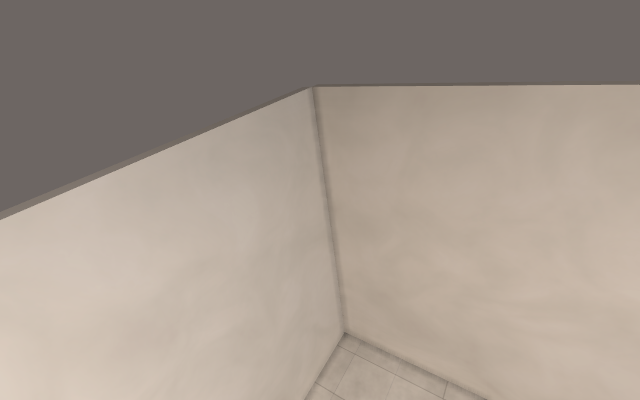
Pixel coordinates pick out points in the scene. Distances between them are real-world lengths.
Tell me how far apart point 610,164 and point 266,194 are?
1.17 m

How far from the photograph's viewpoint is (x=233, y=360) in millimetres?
1274

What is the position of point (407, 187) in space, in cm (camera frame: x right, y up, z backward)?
(39.7, 5.7, -136.2)

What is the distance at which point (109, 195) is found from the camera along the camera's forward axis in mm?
756

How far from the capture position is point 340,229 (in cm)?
174.4

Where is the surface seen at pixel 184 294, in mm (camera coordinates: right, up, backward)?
(-453, -316, -1002)

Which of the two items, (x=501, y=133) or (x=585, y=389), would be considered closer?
(x=501, y=133)

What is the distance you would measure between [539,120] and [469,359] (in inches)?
54.45

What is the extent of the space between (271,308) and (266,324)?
7.6cm

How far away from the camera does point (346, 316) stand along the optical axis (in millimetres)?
2174

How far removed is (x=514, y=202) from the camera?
1.14 meters

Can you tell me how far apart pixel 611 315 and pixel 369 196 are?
3.446 feet

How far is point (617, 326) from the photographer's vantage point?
1.17 metres

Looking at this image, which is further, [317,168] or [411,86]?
[317,168]

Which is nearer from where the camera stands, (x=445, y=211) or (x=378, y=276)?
(x=445, y=211)

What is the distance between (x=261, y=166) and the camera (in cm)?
119.4

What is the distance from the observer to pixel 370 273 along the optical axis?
1795 millimetres

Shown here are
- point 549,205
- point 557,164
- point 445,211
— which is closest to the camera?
point 557,164

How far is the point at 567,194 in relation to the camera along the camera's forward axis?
3.390 feet

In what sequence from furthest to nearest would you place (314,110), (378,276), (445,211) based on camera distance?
(378,276) → (314,110) → (445,211)

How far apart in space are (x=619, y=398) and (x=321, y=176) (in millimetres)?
1665

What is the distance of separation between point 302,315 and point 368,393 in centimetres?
73.4

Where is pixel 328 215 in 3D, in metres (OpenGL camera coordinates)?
(0.049, -0.089, -1.732)
